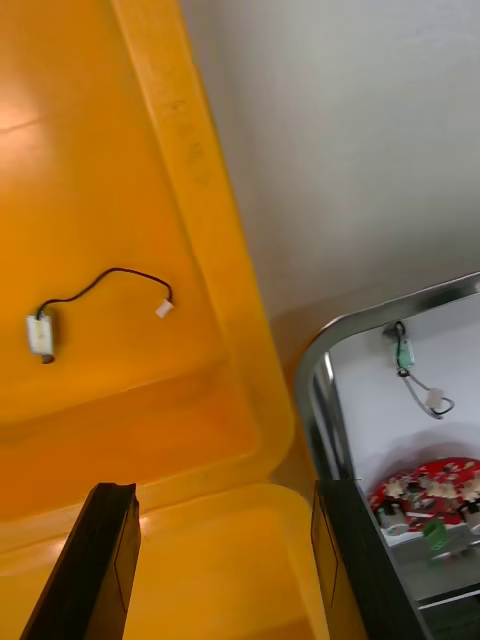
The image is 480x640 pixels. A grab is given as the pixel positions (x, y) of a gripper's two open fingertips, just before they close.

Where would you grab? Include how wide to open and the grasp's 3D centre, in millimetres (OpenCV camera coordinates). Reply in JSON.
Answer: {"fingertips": [[11, 335], [79, 333]], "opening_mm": 33, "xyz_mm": [-92, 12, 196]}

